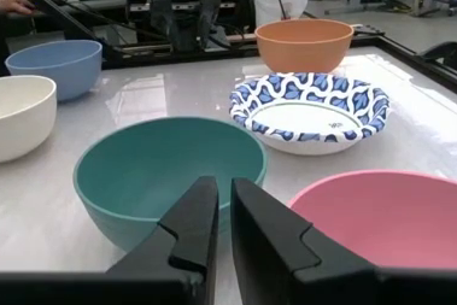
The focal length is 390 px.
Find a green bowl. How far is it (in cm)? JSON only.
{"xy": [140, 166], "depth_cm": 38.2}
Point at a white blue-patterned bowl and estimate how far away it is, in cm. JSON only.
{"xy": [309, 112], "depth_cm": 49.9}
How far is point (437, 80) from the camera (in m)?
0.637
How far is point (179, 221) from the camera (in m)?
0.077
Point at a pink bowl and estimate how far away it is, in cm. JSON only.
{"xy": [411, 220], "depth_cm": 29.3}
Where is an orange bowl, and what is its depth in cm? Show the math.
Location: (304, 45)
Opposite edges: (258, 45), (349, 45)
Size in the image = 349 − 258 = 91 px
Real size ≈ 13.4 cm
Depth = focal length × real size ÷ size in the image = 390 × 13.4 ÷ 91 = 57.4 cm
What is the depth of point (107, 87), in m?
0.722
